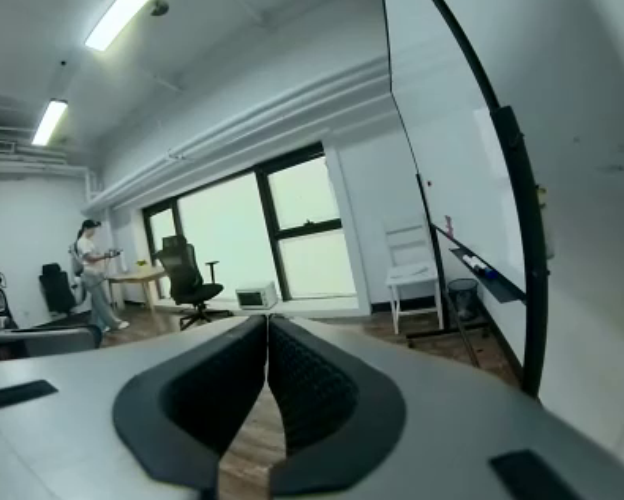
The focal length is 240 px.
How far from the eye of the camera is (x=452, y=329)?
5.204 feet

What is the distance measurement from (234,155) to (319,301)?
1.948 meters

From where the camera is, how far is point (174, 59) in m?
2.065

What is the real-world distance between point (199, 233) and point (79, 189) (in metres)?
2.884

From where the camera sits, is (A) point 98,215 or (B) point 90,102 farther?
(A) point 98,215

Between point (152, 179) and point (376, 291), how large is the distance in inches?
128.89

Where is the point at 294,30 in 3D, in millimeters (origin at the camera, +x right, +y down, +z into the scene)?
(-93, -2235, 1826)

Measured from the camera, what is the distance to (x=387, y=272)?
6.766 feet

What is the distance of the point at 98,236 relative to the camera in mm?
3418

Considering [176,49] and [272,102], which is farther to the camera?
[176,49]

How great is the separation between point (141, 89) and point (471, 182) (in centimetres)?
392.8

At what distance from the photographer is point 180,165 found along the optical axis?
2674mm

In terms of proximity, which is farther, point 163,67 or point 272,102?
point 163,67

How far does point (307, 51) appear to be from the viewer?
6.050 ft

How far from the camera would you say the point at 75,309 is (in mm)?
3015

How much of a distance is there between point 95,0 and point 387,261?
3.756 m

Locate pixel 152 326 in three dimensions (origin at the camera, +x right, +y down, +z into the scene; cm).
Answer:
(-209.7, 114.6, 284.8)

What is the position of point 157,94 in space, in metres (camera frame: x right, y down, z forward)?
(-2.288, -2.261, 2.581)

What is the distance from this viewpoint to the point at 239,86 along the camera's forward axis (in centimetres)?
215.3

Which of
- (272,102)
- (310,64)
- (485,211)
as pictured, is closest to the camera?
(485,211)

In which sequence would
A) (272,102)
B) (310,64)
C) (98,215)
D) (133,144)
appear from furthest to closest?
1. (98,215)
2. (133,144)
3. (310,64)
4. (272,102)

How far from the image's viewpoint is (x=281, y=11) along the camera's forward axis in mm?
1801

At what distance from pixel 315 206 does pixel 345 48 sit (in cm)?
165.3
